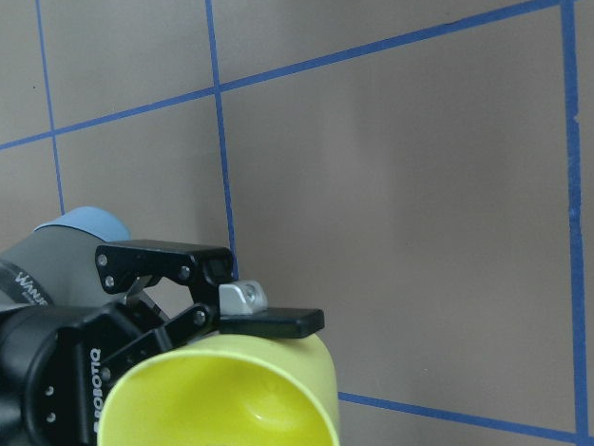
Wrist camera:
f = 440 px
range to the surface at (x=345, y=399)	53.6 cm
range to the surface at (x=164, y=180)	66.0 cm
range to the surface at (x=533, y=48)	39.1 cm
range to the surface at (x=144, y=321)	21.9 cm
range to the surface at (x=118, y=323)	21.2 cm
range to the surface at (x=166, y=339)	19.1 cm
